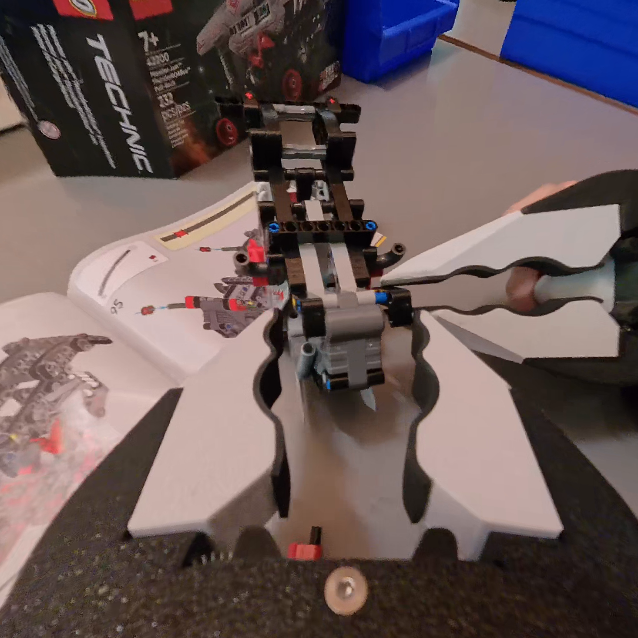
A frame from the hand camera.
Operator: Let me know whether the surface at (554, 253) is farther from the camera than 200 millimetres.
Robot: No.
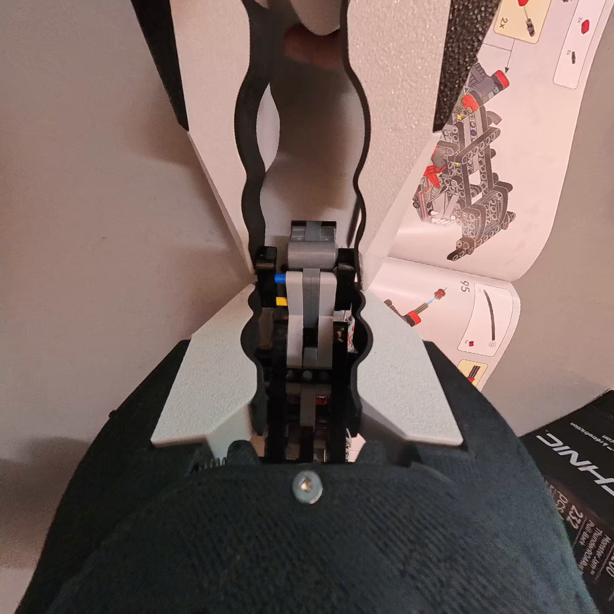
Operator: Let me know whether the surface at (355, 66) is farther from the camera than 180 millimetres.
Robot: No.
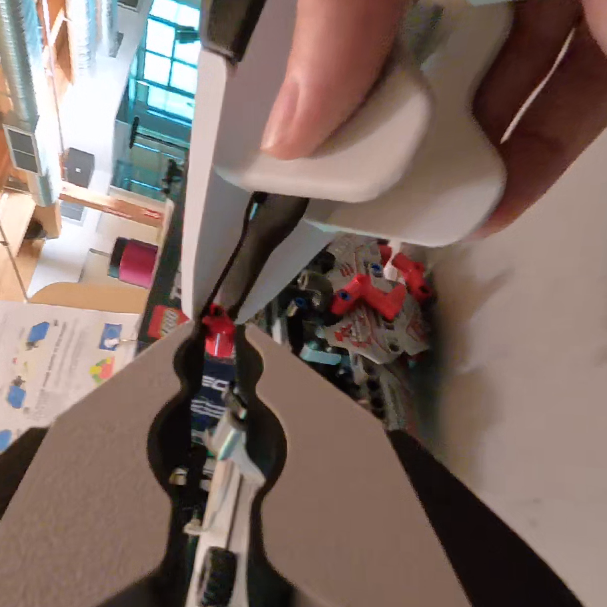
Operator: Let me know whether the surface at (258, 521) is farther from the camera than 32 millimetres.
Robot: Yes.
